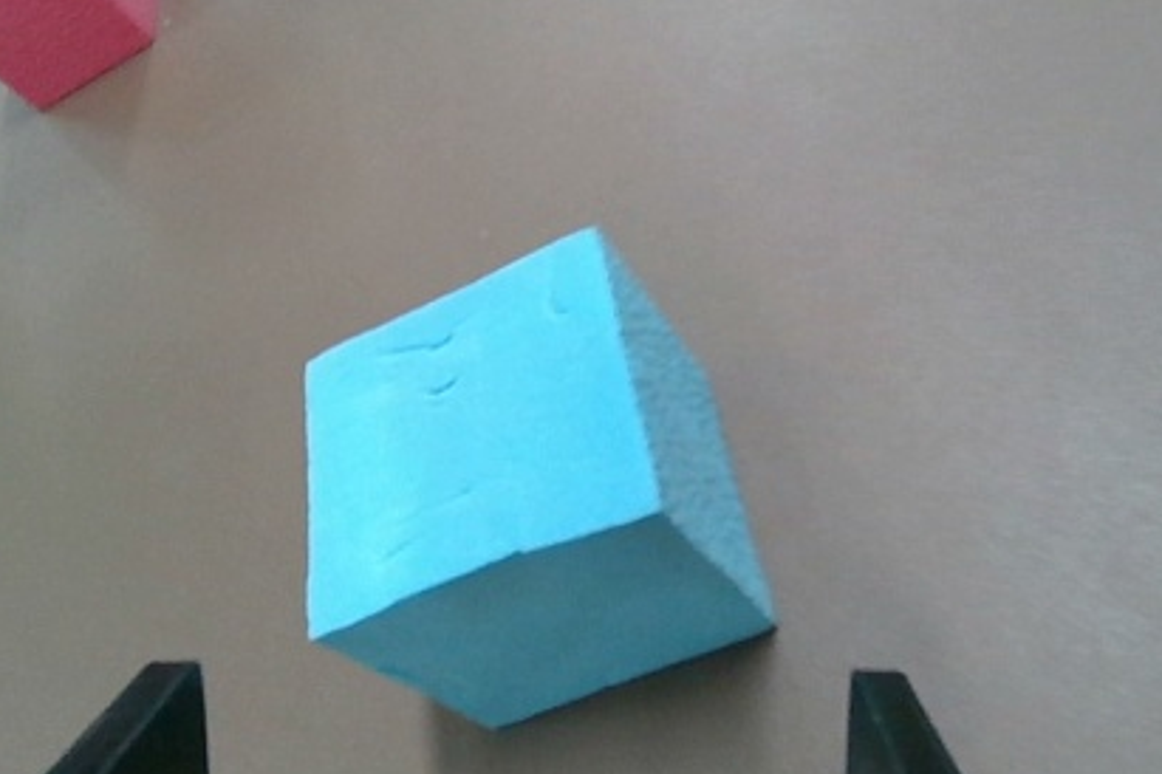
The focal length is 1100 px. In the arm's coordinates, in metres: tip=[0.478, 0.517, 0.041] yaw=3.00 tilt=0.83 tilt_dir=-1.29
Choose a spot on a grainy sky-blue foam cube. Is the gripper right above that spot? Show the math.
Grainy sky-blue foam cube: at (530, 538)
Spot straight below the gripper: (664, 764)
Error right in the picture: about 0.003 m
Error up in the picture: about 0.021 m
Picture right, in the arm's axes = (cos(yaw), sin(yaw)) = (cos(3.00), sin(3.00)) = (-0.990, 0.141)
Picture up, in the arm's axes = (-sin(yaw), cos(yaw)) = (-0.141, -0.990)
Move = error right * picture right + error up * picture up = 0.003 * (-0.990, 0.141) + 0.021 * (-0.141, -0.990) = (-0.006, -0.020) m
New position = tip + move = (0.478, 0.517) + (-0.006, -0.020) = (0.472, 0.497) m
Length of the move = sqrt((-0.006)^2 + (-0.020)^2) = 0.021 m
Lined up (within 0.02 m)? 0.021 >= 0.02, so no
